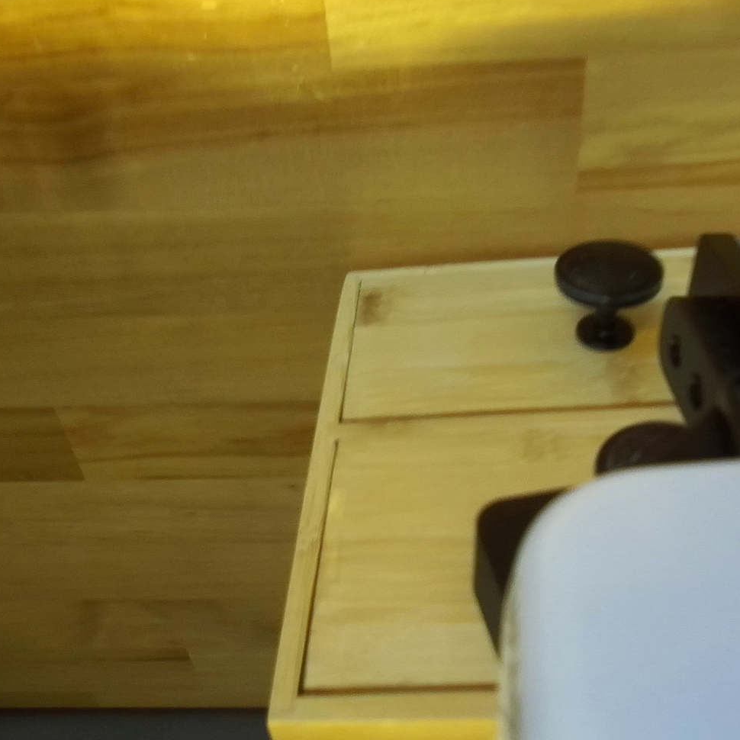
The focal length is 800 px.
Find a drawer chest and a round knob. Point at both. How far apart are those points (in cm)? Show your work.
Drawer chest: at (464, 351), depth ≈ 24.1 cm
Round knob: at (607, 278), depth ≈ 22.6 cm
Offset across the image ≈ 4.4 cm
Depth offset = 24.1 - 22.6 = 1.5 cm
Straight-line distance = √(offset across the image² + depth offset²) = √(4.4² + 1.5²) = 4.6 cm
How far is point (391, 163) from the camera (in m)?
0.26
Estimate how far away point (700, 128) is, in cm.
25.4
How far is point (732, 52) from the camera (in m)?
0.24
